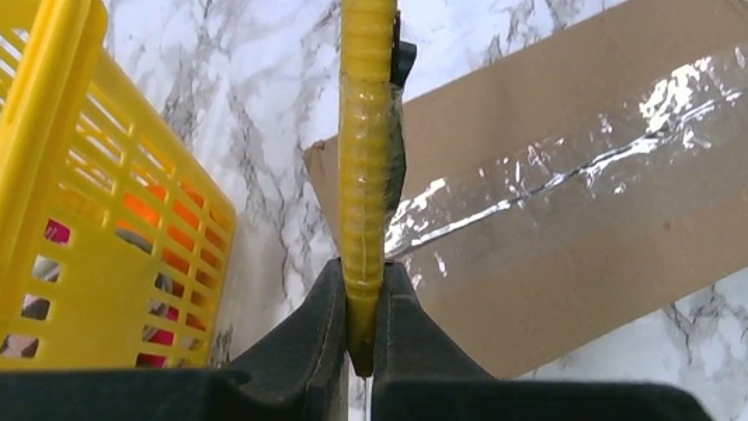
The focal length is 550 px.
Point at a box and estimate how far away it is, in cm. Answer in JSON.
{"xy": [643, 153], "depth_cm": 29.2}
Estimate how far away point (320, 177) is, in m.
0.31
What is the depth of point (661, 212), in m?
0.28
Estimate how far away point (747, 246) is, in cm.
26.9
